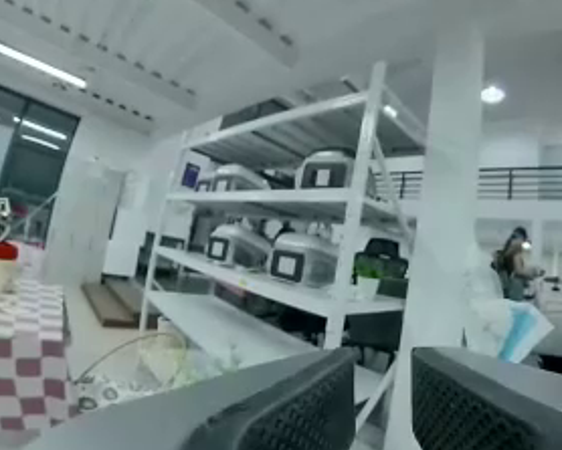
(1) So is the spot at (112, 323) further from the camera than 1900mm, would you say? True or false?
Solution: true
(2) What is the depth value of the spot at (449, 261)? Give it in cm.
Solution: It's 119.8cm away.
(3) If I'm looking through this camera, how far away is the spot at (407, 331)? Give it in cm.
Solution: 127.2cm.
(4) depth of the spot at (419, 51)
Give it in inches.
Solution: Somewhere near 73.5in.
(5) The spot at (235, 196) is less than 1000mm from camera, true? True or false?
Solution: false
